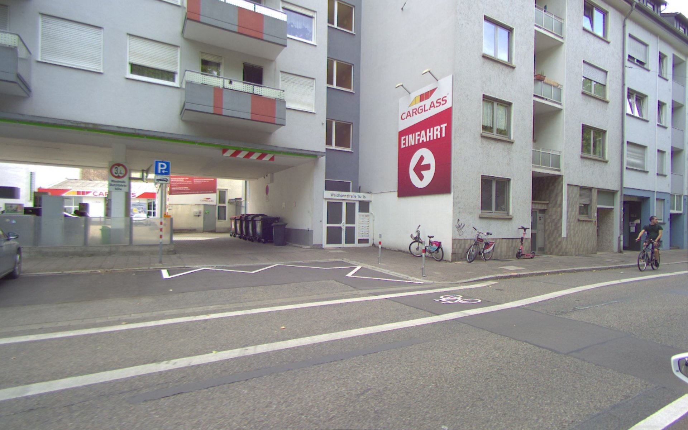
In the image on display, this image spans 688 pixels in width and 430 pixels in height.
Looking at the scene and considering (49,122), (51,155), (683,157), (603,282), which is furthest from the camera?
(683,157)

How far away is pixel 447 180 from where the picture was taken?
40.6ft

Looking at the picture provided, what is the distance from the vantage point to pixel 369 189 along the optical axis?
54.7 ft

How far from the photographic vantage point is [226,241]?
16917 mm

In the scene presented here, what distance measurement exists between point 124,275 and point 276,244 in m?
7.22

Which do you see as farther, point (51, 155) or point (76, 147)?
point (51, 155)

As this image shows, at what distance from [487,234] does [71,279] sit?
41.5ft

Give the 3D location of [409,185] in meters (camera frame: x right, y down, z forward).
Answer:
(2.50, -1.22, 14.01)

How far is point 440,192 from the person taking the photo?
41.7 ft

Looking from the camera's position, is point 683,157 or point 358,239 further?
point 683,157

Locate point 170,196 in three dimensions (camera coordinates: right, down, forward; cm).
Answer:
(-1324, -153, 2643)

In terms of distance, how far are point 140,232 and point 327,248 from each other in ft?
22.2

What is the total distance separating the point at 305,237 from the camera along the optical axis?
1561 centimetres

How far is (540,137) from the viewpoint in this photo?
16562 millimetres

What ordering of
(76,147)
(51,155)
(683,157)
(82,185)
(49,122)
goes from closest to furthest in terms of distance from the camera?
(49,122), (76,147), (51,155), (683,157), (82,185)

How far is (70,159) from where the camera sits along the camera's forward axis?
17137 millimetres

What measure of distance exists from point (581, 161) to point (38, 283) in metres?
20.2

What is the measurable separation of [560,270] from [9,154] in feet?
75.6

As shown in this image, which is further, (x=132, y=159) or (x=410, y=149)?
(x=132, y=159)

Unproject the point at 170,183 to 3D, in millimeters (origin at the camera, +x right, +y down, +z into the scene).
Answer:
(-13196, -2437, 26349)

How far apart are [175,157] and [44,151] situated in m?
5.18

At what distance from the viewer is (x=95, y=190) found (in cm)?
4454

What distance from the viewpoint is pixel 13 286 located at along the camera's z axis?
7.03 meters
